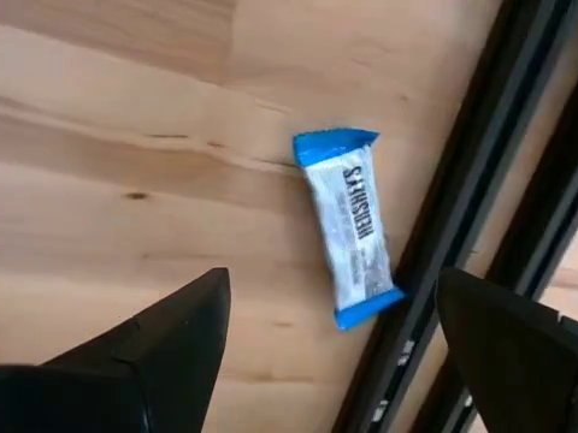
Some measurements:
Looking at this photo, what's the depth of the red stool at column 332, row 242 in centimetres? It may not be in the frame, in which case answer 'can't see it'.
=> can't see it
Locate a black frame rail with one point. It may not be in the frame, in which case answer 'can't see it'.
=> column 452, row 206
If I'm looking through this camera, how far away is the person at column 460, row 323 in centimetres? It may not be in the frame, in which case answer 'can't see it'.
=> can't see it
Camera distance of the spot at pixel column 43, row 340 in centimetres?
=> 16.6
